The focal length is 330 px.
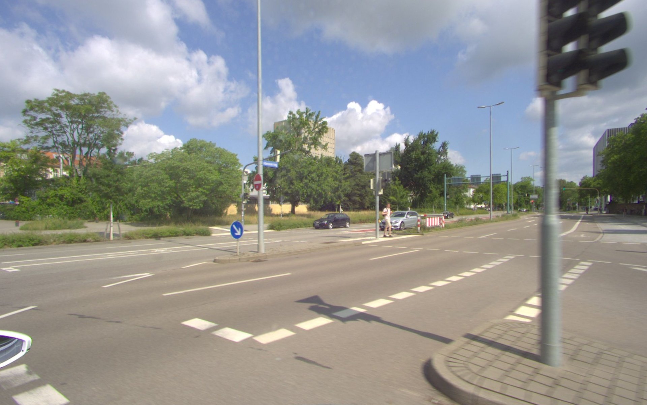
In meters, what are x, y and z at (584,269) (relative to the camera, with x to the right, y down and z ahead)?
(6.48, 1.45, 8.24)

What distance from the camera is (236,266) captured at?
939 cm

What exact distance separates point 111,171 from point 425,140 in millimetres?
68672

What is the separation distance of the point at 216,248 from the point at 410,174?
65337 millimetres

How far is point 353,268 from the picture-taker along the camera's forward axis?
8.78 m

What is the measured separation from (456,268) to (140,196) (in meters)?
29.9

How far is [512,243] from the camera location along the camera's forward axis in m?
14.3

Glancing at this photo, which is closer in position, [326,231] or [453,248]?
[453,248]

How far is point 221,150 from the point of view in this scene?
30211 millimetres

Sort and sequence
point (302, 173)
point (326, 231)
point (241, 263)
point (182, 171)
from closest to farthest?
point (241, 263)
point (326, 231)
point (182, 171)
point (302, 173)

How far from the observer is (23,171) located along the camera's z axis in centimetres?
4433

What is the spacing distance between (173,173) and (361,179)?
35.0 m

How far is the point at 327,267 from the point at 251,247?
6754 millimetres

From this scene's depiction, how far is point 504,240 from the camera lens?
15.5 meters

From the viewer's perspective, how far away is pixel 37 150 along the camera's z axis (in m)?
48.3

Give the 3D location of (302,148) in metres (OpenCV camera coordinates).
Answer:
(-3.06, -8.26, 47.43)

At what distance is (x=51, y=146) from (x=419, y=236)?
165 feet

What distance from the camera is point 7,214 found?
46.7m

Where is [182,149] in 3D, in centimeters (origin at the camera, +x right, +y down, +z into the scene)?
(-1360, -548, 3186)

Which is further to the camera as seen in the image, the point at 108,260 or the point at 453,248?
the point at 453,248

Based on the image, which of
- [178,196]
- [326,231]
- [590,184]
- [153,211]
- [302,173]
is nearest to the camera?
[326,231]

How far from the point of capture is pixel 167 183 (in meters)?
28.5

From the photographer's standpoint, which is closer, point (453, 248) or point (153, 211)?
point (453, 248)
